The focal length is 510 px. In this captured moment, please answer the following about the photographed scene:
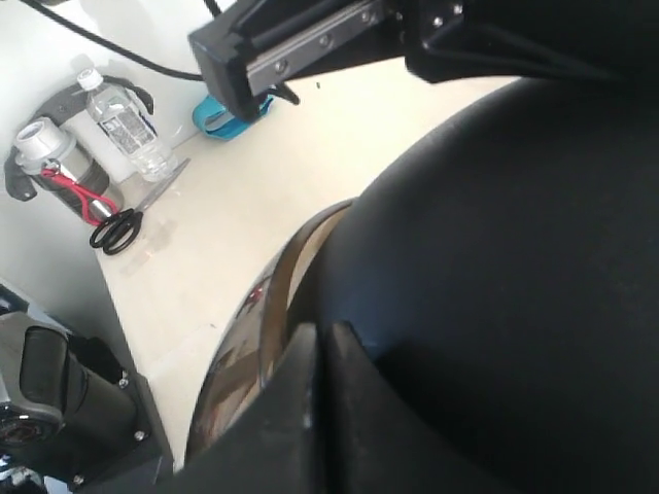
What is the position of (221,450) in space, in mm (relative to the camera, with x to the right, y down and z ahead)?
(-14, 30, 68)

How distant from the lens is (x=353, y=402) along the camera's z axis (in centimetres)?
8.3

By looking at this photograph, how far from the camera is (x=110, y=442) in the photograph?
56.5cm

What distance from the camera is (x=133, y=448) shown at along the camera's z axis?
588 millimetres

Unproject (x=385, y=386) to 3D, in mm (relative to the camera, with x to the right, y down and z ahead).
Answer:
(10, 28, 89)

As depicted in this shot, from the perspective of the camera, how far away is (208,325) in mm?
698

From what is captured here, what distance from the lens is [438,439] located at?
0.240ft

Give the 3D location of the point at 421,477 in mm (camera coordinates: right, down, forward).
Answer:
(11, 31, 62)

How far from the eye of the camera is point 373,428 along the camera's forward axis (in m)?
0.07

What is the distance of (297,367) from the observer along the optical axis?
9.4 cm

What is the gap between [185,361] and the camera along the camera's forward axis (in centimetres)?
67.1

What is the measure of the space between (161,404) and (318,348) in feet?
2.00

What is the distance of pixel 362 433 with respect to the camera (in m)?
0.07

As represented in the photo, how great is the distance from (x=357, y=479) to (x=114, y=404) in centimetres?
59.9
